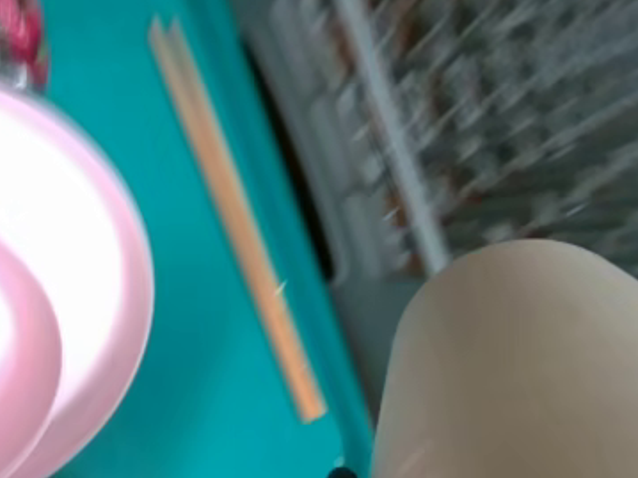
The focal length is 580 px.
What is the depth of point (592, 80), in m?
0.512
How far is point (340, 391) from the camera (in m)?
0.369
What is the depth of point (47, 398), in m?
0.240
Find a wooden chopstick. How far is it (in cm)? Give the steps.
Position in the image: (167, 43)
Edge pixels: (159, 20), (317, 416)
Size in pixels = sqrt((317 - 159)**2 + (416 - 20)**2) = 426 px
Real size ~ 24.2 cm
Depth = focal length * real size / size in pixels = 580 * 24.2 / 426 = 32.9 cm
